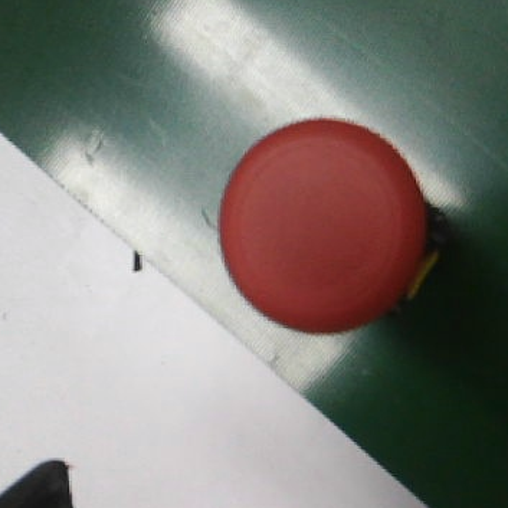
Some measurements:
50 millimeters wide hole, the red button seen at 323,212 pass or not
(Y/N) Y
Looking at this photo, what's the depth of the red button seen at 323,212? 3.5 inches
